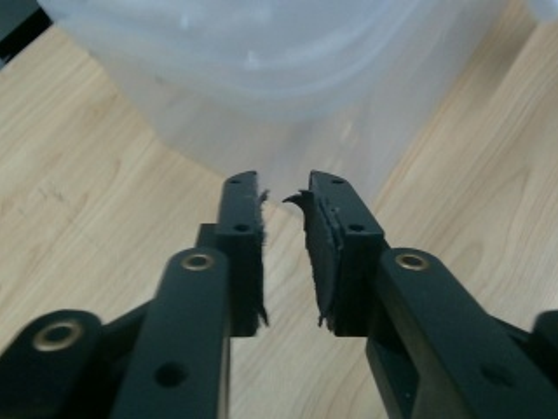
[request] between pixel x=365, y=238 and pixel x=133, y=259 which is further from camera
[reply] Pixel x=133, y=259
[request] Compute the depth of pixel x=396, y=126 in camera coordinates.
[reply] 23.1 centimeters
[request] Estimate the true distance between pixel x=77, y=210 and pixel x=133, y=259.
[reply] 6.8 centimeters
